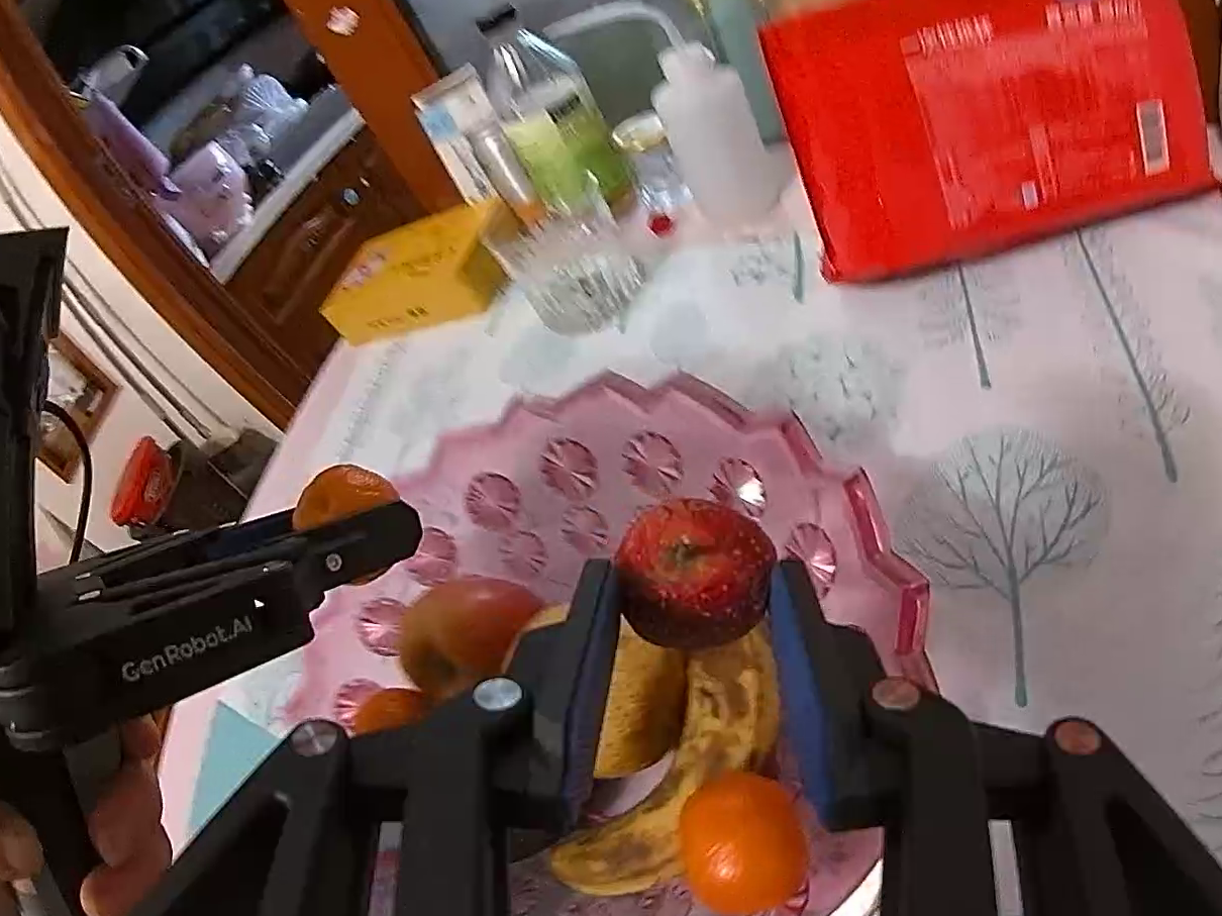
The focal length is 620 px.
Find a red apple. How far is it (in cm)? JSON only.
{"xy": [457, 634], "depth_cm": 21.7}
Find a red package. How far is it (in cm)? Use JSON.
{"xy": [985, 114], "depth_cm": 26.9}
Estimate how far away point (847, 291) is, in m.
0.35
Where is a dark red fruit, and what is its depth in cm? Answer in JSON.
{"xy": [693, 566], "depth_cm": 12.1}
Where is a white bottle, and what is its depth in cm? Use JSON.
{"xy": [704, 109], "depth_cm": 36.8}
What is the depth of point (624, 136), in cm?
44.5
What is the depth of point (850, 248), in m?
0.33
